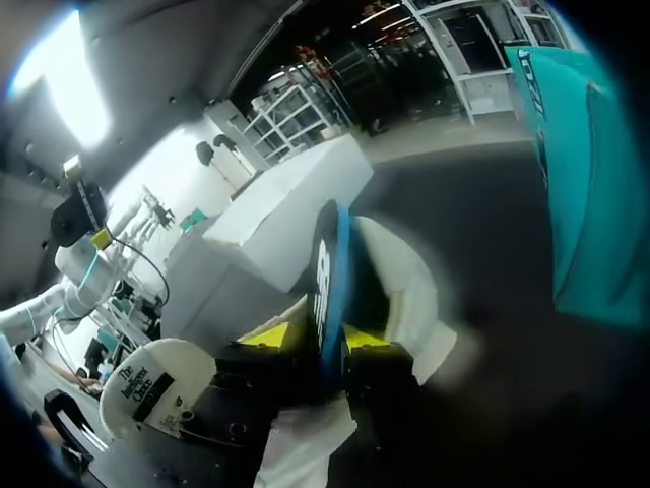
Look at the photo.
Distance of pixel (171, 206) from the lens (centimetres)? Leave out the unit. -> 354.3
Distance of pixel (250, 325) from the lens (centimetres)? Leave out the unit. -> 30.4
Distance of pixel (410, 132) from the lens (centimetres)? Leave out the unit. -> 243.3
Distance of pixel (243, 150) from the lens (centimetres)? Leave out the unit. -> 440.9
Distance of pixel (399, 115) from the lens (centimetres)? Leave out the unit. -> 324.6
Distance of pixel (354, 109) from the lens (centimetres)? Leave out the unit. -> 307.8
